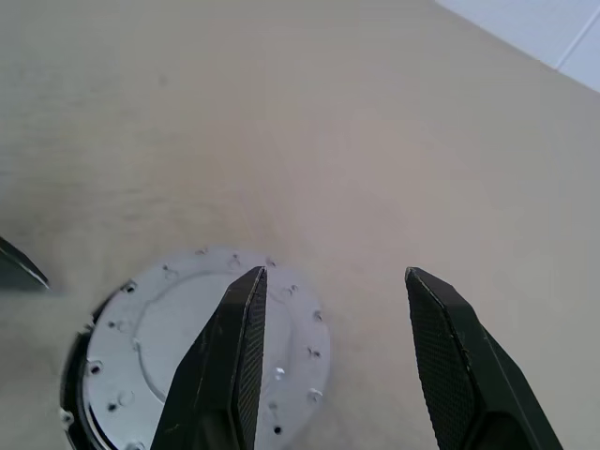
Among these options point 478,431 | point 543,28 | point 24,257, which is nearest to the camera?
point 478,431

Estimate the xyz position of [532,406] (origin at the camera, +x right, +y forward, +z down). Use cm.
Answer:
(3.9, 5.9, 3.0)

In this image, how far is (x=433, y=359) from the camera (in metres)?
0.079

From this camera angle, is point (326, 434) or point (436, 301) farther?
point (326, 434)

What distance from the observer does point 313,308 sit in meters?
0.183

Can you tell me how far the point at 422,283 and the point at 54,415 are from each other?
15.3 cm

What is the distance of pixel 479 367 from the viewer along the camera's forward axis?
0.213ft

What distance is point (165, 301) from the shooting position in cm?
16.1

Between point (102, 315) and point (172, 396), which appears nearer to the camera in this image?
point (172, 396)

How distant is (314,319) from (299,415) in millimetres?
44

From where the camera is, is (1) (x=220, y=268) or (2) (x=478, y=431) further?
(1) (x=220, y=268)

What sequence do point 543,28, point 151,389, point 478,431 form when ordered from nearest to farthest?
point 478,431 < point 151,389 < point 543,28

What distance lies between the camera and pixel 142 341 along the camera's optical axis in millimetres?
150

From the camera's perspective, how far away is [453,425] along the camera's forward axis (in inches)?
2.71

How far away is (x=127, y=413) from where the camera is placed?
5.32 inches

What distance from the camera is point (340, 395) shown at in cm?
15.8

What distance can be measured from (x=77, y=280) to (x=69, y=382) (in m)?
0.054

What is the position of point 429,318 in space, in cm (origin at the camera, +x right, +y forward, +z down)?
(3.0, 8.3, 2.1)

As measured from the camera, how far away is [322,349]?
0.168m

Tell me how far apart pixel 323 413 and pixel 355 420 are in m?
0.013

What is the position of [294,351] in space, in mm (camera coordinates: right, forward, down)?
(0, 166, 57)

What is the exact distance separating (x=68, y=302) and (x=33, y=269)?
0.024 m

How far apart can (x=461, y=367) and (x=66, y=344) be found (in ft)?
0.542
